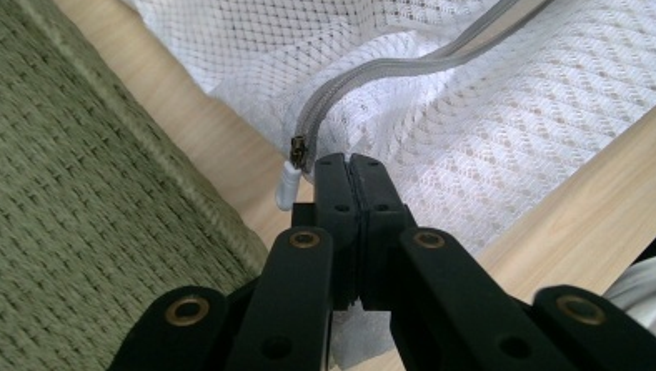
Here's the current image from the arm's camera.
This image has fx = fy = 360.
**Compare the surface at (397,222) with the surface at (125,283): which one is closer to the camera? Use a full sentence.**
Of the surface at (397,222) and the surface at (125,283), the camera is closer to the surface at (397,222).

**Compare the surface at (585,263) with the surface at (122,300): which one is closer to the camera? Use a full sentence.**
Of the surface at (585,263) and the surface at (122,300), the camera is closer to the surface at (122,300).

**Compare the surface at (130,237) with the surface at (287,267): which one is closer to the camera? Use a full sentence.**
Of the surface at (130,237) and the surface at (287,267), the camera is closer to the surface at (287,267).

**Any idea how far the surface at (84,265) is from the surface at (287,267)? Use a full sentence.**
A string stretched from the surface at (84,265) to the surface at (287,267) would measure 24.8 cm.

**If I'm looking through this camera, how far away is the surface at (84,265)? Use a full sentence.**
The camera depth at the surface at (84,265) is 25.0 cm.

